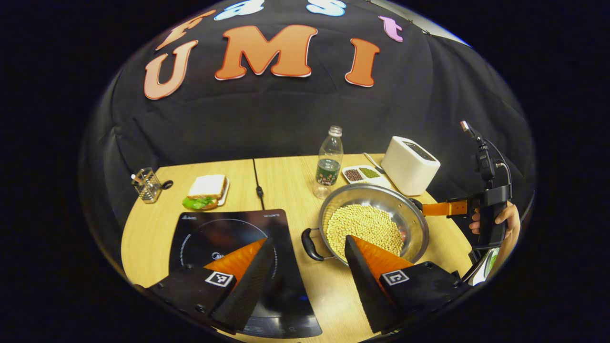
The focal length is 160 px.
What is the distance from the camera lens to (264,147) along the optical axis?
0.679 meters

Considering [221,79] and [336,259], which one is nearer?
[336,259]

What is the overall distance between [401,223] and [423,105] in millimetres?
796

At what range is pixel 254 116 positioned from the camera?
56.2 centimetres

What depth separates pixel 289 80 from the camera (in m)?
0.480

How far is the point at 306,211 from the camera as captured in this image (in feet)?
1.306

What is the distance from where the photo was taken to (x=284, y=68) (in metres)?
0.433

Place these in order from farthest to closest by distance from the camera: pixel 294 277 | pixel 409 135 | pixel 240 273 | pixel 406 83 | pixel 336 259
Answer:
pixel 409 135 > pixel 406 83 > pixel 336 259 > pixel 294 277 > pixel 240 273

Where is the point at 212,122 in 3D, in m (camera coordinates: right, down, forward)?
(-0.390, -0.236, 0.527)

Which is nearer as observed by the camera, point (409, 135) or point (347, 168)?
point (347, 168)

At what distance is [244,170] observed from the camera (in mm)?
535

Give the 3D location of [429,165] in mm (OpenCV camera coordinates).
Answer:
(399, -23, 365)

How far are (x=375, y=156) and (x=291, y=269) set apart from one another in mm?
702

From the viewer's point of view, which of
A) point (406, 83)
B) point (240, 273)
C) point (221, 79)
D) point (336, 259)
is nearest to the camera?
point (240, 273)

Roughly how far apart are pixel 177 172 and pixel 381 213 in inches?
30.82

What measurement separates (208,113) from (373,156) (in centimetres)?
80.8

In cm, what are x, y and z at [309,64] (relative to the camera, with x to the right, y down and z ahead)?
(1.7, -46.0, 43.6)

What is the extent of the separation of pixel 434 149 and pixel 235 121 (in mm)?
1281

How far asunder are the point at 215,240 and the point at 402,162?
612 mm

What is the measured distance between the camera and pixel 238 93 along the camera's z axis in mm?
472

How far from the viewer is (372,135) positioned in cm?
73.2

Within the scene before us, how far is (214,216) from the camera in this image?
0.299 metres

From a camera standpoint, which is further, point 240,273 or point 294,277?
point 294,277
